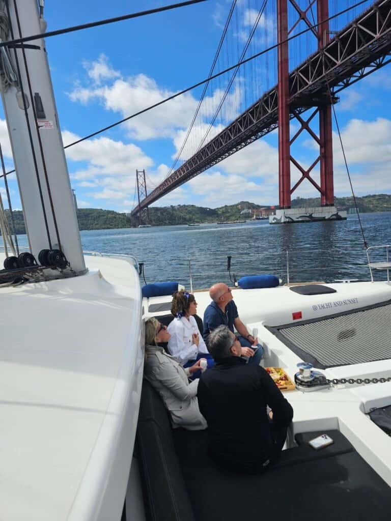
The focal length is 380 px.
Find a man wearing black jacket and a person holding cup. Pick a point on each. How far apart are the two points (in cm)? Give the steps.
Man wearing black jacket: pixel (241, 408), depth ≈ 219.8 cm
Person holding cup: pixel (172, 378), depth ≈ 257.7 cm
Gap across the image ≈ 42.2 cm
Depth gap = 257.7 − 219.8 = 37.9 cm
Distance = √(gap across the image² + depth gap²) = √(42.2² + 37.9²) = 56.7 cm
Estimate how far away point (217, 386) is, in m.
2.239
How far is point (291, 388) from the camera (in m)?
3.162
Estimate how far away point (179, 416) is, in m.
2.650
